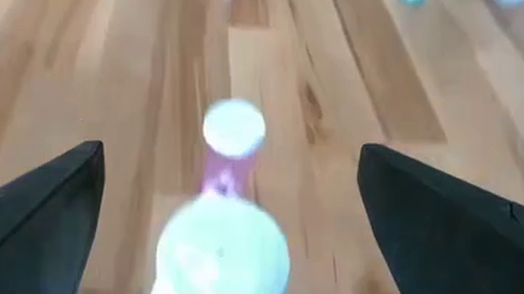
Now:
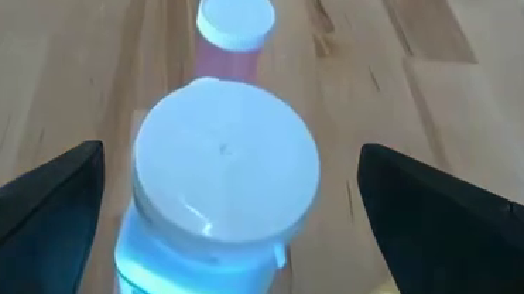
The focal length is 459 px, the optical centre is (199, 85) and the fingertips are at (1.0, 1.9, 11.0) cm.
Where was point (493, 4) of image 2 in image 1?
[465, 88]
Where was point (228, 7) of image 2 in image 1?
[228, 120]
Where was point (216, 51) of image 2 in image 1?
[219, 157]
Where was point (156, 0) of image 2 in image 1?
[170, 93]
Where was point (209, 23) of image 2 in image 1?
[213, 134]
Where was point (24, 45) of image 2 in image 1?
[62, 138]
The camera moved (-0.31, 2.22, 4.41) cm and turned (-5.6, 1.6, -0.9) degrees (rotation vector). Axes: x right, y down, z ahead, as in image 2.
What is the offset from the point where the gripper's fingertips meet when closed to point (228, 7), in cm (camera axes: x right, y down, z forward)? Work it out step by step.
Same point in image 1: (228, 120)
Lens distortion: small
With the camera's turn undone = (228, 120) rotated by (5.6, -1.6, 0.9) degrees = (215, 75)
Shift in y = 75 - 7 = 68 px
Pixels from centre = 75 - 85 = -10 px
Depth = (focal length * move down - pixels from centre * move ahead) / shift = (459 * 2.22 - (-10) * 4.41) / 68 = (1018.98 - (-44.1)) / 68 = 1063.08 / 68 = 15.6 cm
Right of the camera = (x - centre x) * depth / focal length = (228 - 199) * 15.6 / 459 = 1.0 cm
Down from the camera = (y - centre y) * depth / focal length = (7 - 85) * 15.6 / 459 = -2.7 cm
From the fingertips = (right, down, depth) - fingertips = (1.0, -2.7, 15.6) - (1.0, 1.9, 11.0) = (0.0, -4.6, 4.6) cm
Between the fingers? no
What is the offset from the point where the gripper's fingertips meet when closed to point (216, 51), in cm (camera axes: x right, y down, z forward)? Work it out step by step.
Same point in image 1: (219, 157)
Lens distortion: small
With the camera's turn undone = (219, 157) rotated by (5.6, -1.6, 0.9) degrees = (205, 112)
Shift in y = 112 - 51 = 61 px
Pixels from centre = 112 - 85 = 27 px
Depth = (focal length * move down - pixels from centre * move ahead) / shift = (459 * 2.22 - 27 * 4.41) / 61 = (1018.98 - 119.07) / 61 = 899.91 / 61 = 14.8 cm
Right of the camera = (x - centre x) * depth / focal length = (216 - 199) * 14.8 / 459 = 0.5 cm
Down from the camera = (y - centre y) * depth / focal length = (51 - 85) * 14.8 / 459 = -1.1 cm
From the fingertips = (right, down, depth) - fingertips = (0.5, -1.1, 14.8) - (1.0, 1.9, 11.0) = (-0.5, -3.0, 3.8) cm
Between the fingers? no
